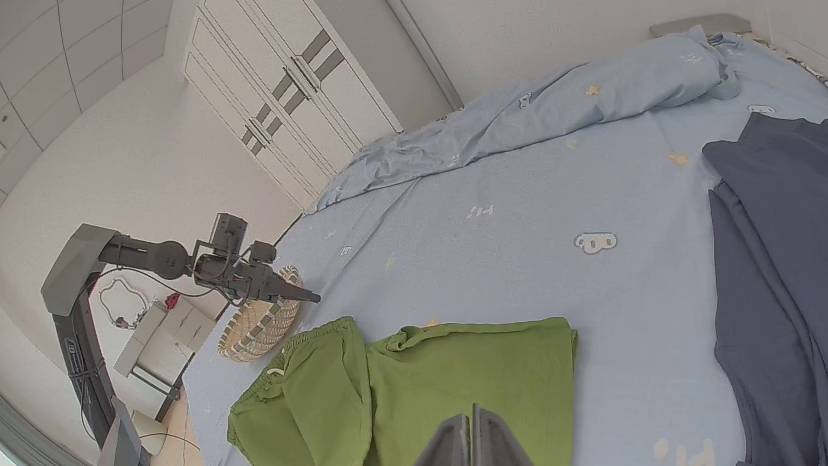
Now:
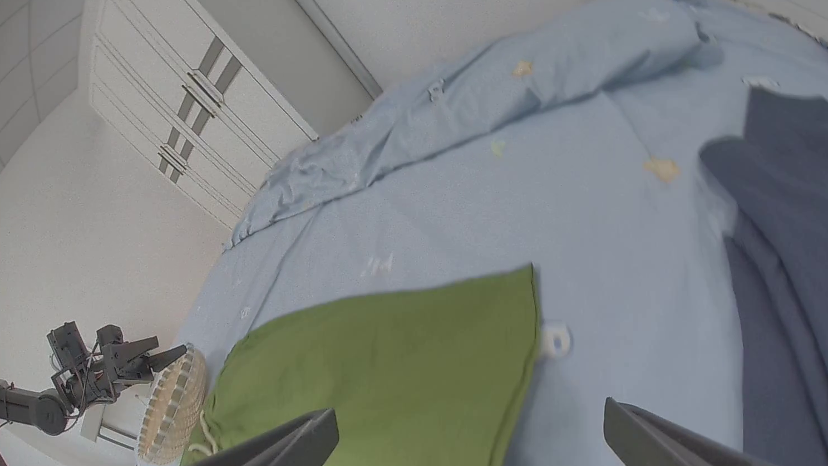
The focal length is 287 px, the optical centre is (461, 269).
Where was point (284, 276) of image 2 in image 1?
[388, 223]
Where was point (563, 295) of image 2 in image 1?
[612, 219]
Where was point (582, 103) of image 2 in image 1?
[633, 119]
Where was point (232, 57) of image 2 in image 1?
[336, 50]
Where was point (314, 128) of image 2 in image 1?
[400, 122]
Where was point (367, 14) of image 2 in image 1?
[454, 28]
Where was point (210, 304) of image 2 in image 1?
[296, 252]
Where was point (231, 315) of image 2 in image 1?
[328, 254]
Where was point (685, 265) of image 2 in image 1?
[684, 205]
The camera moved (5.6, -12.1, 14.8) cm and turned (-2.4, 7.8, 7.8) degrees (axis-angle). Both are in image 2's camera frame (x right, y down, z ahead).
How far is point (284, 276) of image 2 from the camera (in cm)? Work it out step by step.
Match in image 1: (388, 223)
Lens distortion: too large to triangulate
Depth ≈ 49.9 cm
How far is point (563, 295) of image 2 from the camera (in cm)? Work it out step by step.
Match in image 1: (612, 219)
Lens distortion: too large to triangulate
Depth ≈ 21.1 cm
